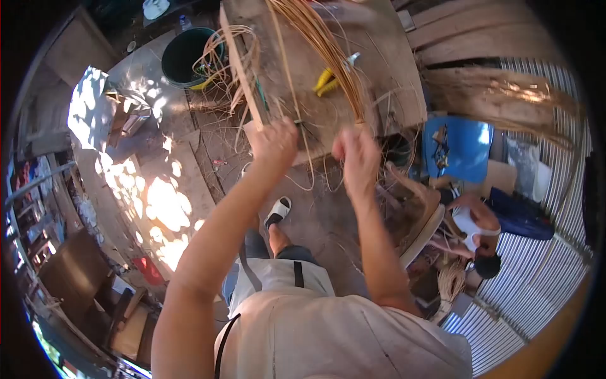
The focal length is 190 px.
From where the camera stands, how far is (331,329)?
9.28 inches

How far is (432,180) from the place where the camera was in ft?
5.31

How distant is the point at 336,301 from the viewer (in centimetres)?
31.7

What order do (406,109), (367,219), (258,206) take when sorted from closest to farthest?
1. (258,206)
2. (367,219)
3. (406,109)

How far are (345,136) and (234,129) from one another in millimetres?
951

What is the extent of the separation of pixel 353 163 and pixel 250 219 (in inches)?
6.93

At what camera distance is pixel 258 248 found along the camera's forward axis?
0.70m

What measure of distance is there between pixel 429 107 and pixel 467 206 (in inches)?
37.24

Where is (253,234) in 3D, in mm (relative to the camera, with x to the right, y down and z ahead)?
(-188, 126, 713)

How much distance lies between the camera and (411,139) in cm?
101.9

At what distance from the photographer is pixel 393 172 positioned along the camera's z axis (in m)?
0.96

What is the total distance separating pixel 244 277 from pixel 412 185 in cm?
90.3

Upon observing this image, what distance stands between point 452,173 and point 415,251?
1.05 m

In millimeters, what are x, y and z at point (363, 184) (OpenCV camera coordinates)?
(94, -26, 295)

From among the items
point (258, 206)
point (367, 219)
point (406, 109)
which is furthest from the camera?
point (406, 109)

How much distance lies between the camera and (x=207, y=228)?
231mm

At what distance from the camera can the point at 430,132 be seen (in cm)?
118.7

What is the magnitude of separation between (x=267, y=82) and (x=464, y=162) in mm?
1798

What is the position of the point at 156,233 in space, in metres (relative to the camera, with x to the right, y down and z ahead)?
(-1.090, 0.236, 1.125)

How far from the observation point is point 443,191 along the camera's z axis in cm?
122.8

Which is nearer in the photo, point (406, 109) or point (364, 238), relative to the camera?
point (364, 238)

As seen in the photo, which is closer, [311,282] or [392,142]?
[311,282]

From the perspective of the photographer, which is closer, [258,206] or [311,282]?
[258,206]
